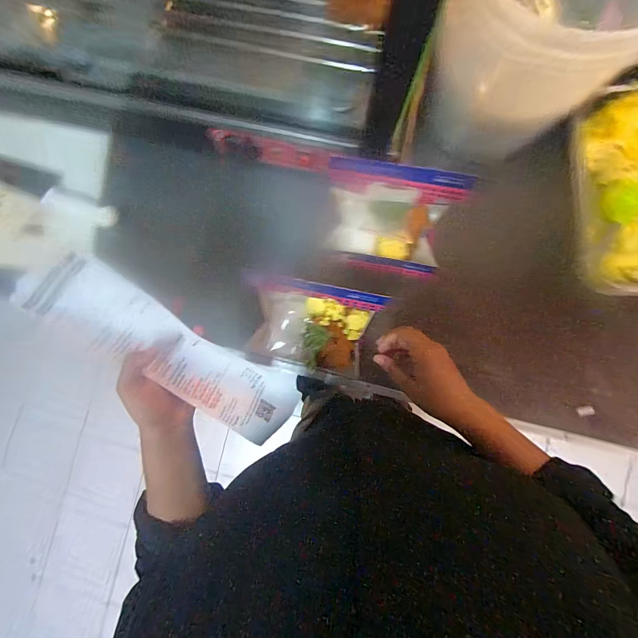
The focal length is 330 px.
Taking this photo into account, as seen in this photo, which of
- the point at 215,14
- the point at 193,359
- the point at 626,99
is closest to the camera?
the point at 193,359

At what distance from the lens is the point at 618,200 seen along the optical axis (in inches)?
19.52

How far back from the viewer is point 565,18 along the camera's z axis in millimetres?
473

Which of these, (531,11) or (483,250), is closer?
(531,11)

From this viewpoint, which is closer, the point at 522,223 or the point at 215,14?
the point at 215,14

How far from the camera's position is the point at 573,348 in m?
0.543

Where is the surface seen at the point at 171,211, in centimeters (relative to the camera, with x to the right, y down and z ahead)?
(-26.5, -18.9, 57.1)

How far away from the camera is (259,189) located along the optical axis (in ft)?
1.762

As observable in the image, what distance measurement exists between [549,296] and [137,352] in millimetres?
600

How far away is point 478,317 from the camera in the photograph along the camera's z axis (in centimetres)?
60.8

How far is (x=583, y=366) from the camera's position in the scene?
0.541 meters

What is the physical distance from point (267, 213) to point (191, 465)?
0.394m

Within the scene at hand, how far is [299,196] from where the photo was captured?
52.0 cm

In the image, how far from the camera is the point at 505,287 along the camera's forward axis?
585mm

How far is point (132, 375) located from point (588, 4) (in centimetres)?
71.6

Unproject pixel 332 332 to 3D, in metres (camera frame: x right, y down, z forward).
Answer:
(0.018, 0.021, 0.472)

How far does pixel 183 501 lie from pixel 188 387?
0.128 meters

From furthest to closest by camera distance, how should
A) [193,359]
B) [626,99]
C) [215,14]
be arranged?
[626,99] → [215,14] → [193,359]

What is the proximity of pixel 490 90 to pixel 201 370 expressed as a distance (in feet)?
1.797

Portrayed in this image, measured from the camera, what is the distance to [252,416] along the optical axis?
0.360 meters

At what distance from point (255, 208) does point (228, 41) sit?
0.223 meters

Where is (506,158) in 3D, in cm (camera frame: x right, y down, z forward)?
(28.5, -24.6, 52.5)

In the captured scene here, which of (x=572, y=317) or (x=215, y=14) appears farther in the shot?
(x=572, y=317)
